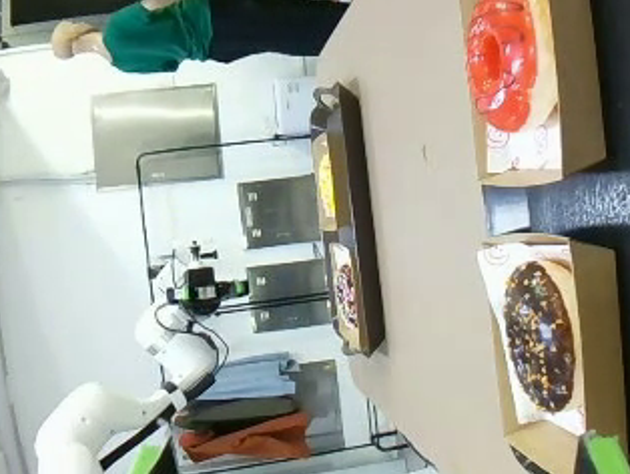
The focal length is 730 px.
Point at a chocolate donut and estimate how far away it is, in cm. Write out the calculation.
Location: (534, 312)
Endpoints: (529, 264), (549, 411)
Size in pixels = √((549 − 529)² + (411 − 264)²) = 148 px
Physical size ≈ 9.1 cm
Depth = focal length × physical size / size in pixels = 730 × 9.1 / 148 = 44.9 cm
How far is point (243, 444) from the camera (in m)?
4.373
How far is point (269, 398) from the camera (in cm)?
452.9
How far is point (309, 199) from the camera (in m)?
4.669
